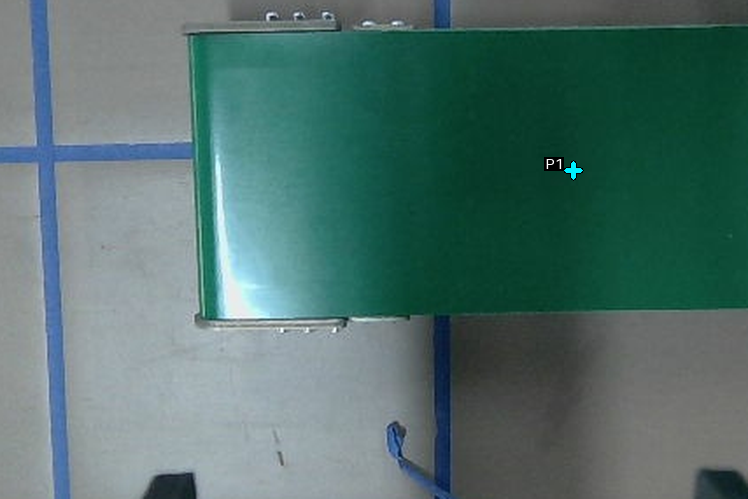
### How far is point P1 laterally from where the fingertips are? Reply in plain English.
Relative to the jaws, the side-to-side position of point P1 is 8.4 centimetres to the right.

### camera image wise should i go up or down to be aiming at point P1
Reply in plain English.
Pointing the TCP at point P1 means moving it in the image up.

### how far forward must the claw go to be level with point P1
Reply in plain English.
The along-axis distance from the fingertips to point P1 works out to 26.4 centimetres.

